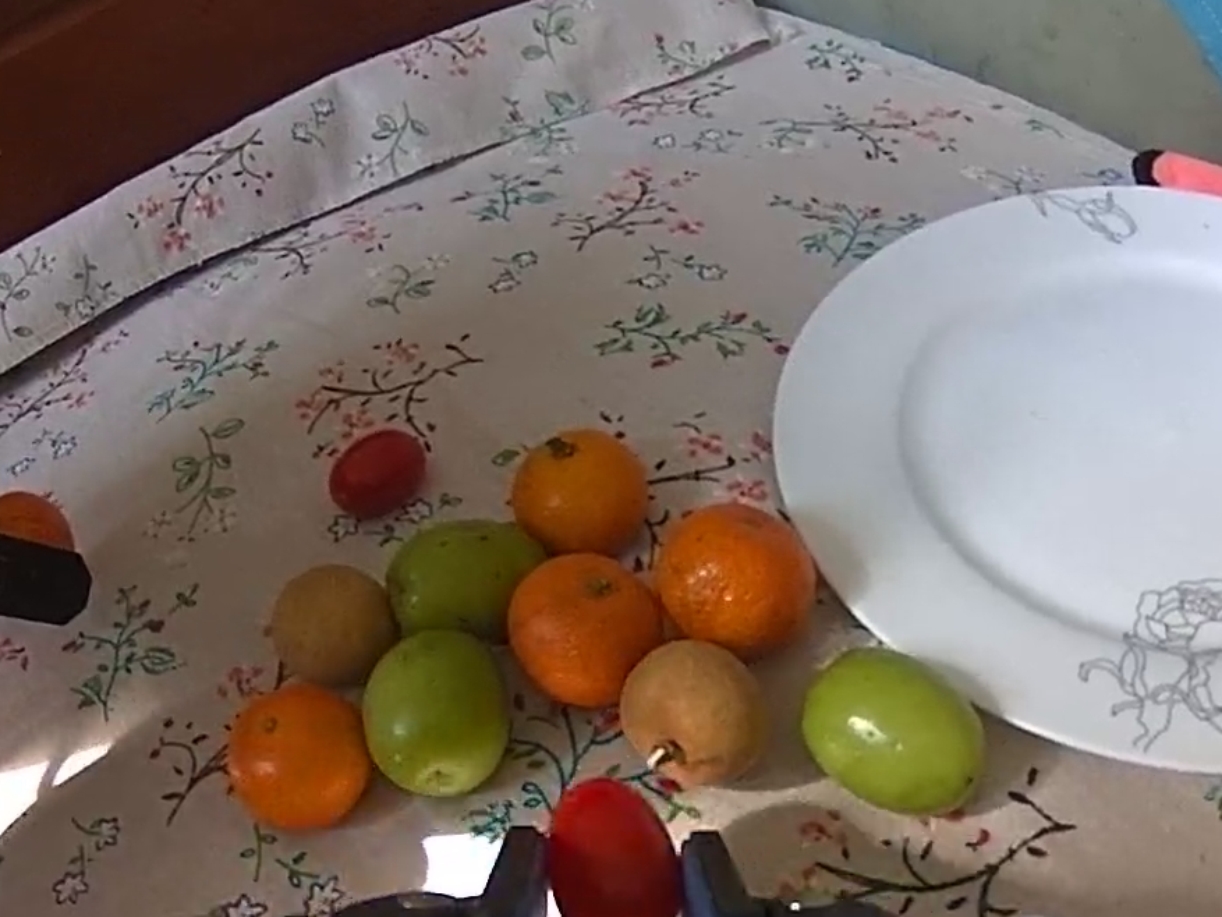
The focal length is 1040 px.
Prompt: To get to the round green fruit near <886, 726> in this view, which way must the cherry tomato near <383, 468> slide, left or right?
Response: Right.

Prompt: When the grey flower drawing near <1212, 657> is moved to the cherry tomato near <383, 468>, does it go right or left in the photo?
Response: Left.

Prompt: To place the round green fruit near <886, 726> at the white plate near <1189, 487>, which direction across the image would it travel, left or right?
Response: Right.

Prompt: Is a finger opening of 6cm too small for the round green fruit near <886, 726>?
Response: Nope.

